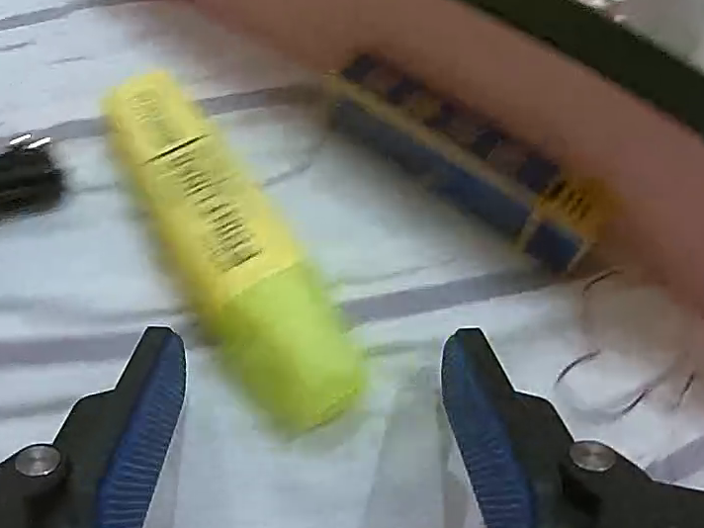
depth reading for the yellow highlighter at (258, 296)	12 centimeters
